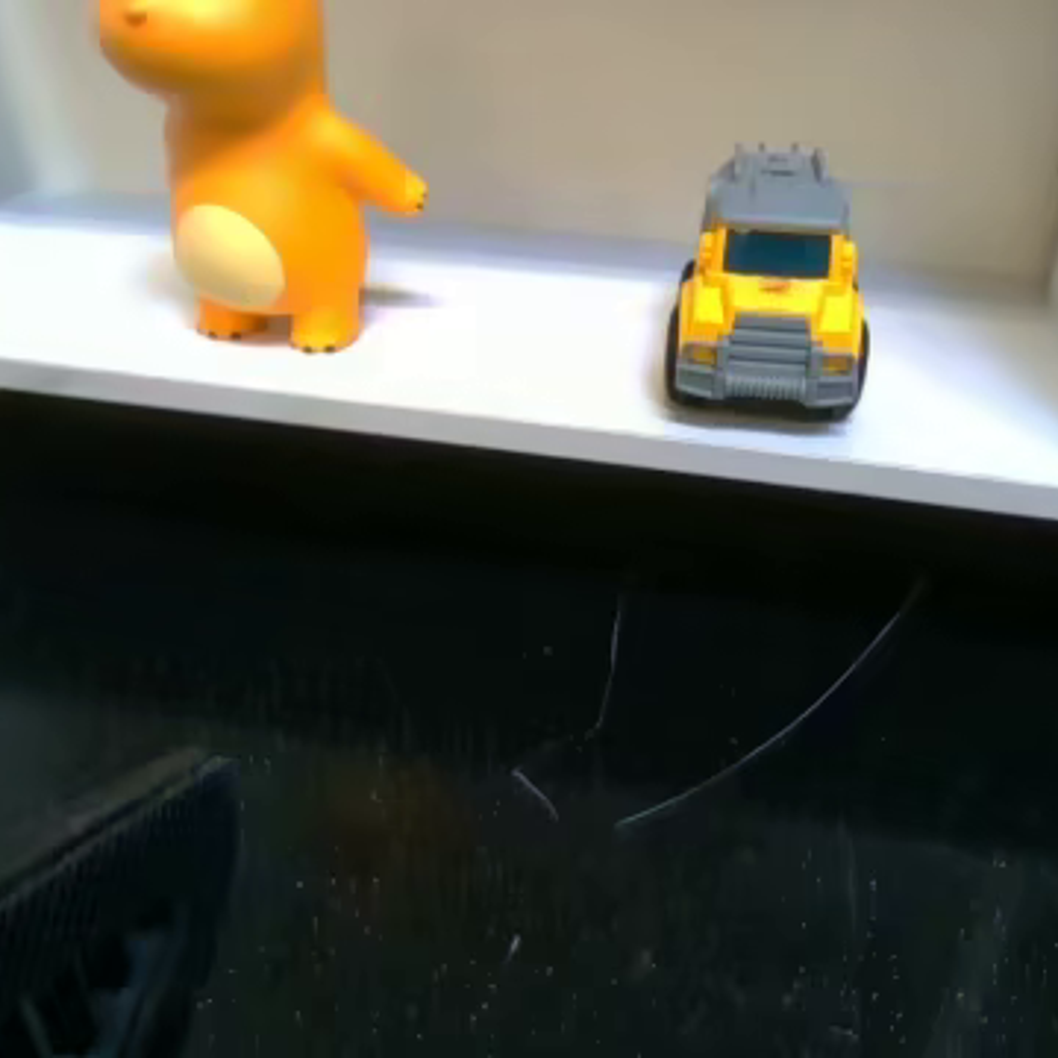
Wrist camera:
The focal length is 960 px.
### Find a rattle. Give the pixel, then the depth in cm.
not in frame

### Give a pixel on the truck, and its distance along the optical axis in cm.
774,280, 28.9 centimeters

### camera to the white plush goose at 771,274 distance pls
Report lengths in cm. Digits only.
not visible

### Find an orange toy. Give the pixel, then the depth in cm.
268,163, 30.8 centimeters

